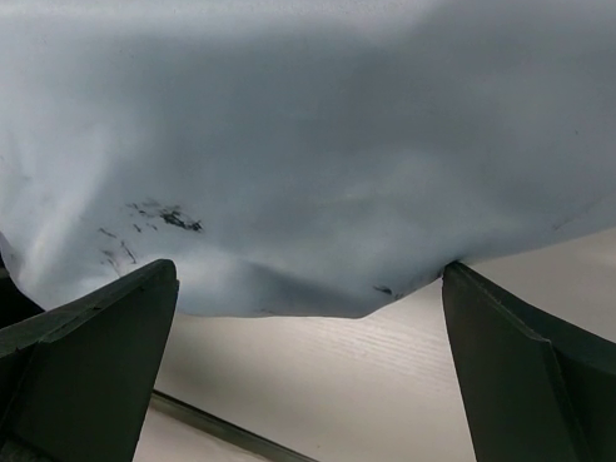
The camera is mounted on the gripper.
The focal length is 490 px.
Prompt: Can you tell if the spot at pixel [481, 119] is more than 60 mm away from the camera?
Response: yes

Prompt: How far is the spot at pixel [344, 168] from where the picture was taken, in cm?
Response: 14.8 cm

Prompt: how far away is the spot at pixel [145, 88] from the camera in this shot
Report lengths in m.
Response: 0.158 m

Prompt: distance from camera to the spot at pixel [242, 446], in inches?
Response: 13.6 in

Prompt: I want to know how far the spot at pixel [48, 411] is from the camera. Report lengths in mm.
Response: 86 mm

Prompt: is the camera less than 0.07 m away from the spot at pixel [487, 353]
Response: no

